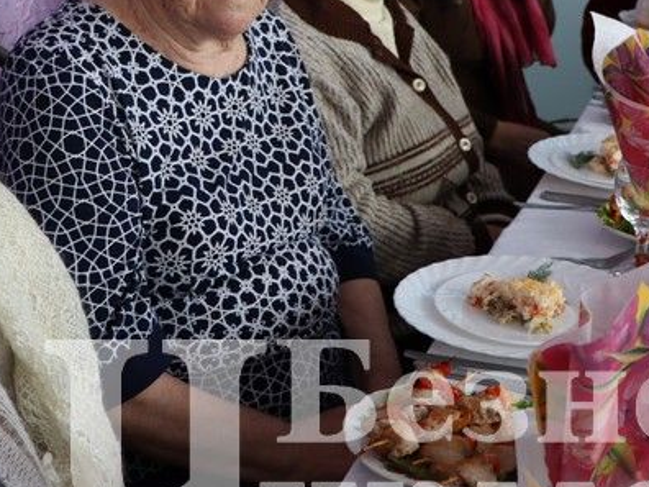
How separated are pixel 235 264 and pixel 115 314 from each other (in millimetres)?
193

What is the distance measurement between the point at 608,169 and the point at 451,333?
665 mm

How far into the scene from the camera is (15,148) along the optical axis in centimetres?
171

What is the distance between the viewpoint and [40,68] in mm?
1720

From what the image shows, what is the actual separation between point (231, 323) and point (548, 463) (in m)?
1.00

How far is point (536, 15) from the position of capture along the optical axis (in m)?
3.13

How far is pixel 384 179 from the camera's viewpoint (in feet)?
7.81

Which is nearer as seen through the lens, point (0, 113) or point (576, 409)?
point (576, 409)

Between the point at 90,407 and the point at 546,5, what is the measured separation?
2.18 m

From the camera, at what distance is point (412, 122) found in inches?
94.8

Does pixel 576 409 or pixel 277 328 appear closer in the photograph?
pixel 576 409

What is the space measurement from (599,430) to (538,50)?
7.96ft

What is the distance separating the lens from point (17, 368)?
1457 mm

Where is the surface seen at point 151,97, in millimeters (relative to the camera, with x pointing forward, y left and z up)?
(1811, 234, 197)

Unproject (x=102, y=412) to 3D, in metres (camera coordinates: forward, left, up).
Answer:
(1.52, 0.25, -0.19)

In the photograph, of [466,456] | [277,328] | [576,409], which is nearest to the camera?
[576,409]

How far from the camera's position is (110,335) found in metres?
1.74

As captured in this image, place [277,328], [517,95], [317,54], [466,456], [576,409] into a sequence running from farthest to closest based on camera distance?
[517,95], [317,54], [277,328], [466,456], [576,409]

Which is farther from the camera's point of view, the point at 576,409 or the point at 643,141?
the point at 643,141

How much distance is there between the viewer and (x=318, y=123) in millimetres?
2143

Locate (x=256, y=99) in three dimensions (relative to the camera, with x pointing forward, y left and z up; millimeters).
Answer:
(1977, 100, 213)

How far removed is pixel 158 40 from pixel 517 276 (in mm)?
601

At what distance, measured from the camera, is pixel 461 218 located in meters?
2.48
